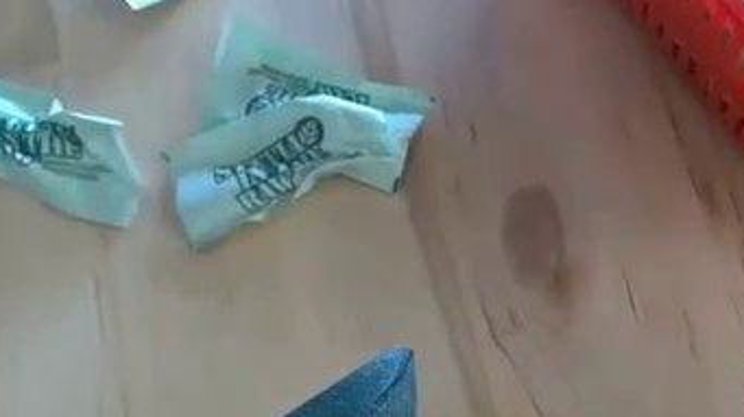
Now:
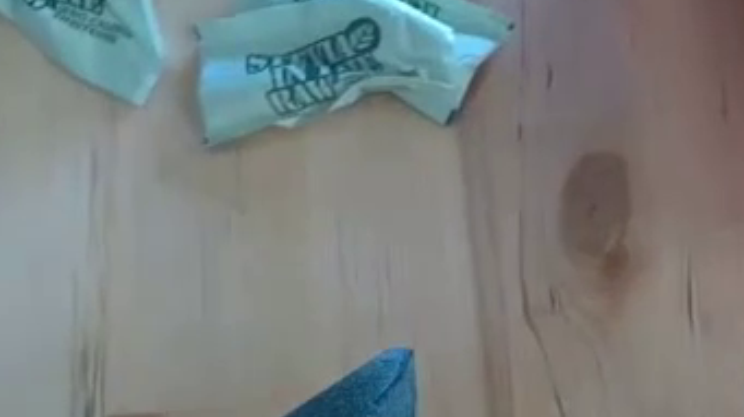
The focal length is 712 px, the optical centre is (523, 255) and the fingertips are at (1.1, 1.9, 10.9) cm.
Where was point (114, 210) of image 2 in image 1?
[121, 322]
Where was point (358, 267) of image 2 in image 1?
[343, 328]
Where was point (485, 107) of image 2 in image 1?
[424, 171]
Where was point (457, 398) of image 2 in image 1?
out of view
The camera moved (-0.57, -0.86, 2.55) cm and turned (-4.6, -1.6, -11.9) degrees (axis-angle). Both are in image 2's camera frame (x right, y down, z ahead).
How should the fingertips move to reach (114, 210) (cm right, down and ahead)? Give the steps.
Match in image 1: (121, 322)
Lens distortion: small
With the camera's turn undone = (121, 322) rotated by (4.6, 1.6, 11.9) degrees = (147, 184)
Disparity in x = 147 - 114 = 33 px
Pixels from centre = 147 - 523 = -376 px
Depth = (focal length × move right - pixels from centre × move ahead) / disparity = (712 × (-0.57) - (-376) × 2.55) / 33 = (-405.84 - (-958.8)) / 33 = 552.96 / 33 = 16.8 cm
Right of the camera = (x - centre x) × depth / focal length = (114 - 523) × 16.8 / 712 = -9.7 cm
Down from the camera = (y - centre y) × depth / focal length = (210 - 255) × 16.8 / 712 = -1.1 cm
Offset = (right, down, depth) - fingertips = (-9.7, -1.1, 16.8) - (1.1, 1.9, 10.9) = (-10.8, -3.0, 5.9) cm
Is that point where the fingertips would close? no
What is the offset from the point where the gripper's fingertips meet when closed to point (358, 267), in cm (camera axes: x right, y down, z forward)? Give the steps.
Match in image 1: (343, 328)
Lens distortion: small
With the camera's turn undone = (343, 328) rotated by (4.6, 1.6, 11.9) degrees = (359, 234)
Disparity in y = 234 - 267 = -33 px
Pixels from centre = 234 - 255 = -21 px
Depth = (focal length × move down - pixels from centre × move ahead) / disparity = (712 × (-0.86) - (-21) × 2.55) / (-33) = (-612.32 - (-53.55)) / (-33) = -558.77 / (-33) = 16.9 cm
Right of the camera = (x - centre x) × depth / focal length = (358 - 523) × 16.9 / 712 = -3.9 cm
Down from the camera = (y - centre y) × depth / focal length = (267 - 255) × 16.9 / 712 = 0.3 cm
Offset = (right, down, depth) - fingertips = (-3.9, 0.3, 16.9) - (1.1, 1.9, 10.9) = (-5.0, -1.6, 6.0) cm
Is that point where the fingertips would close? no
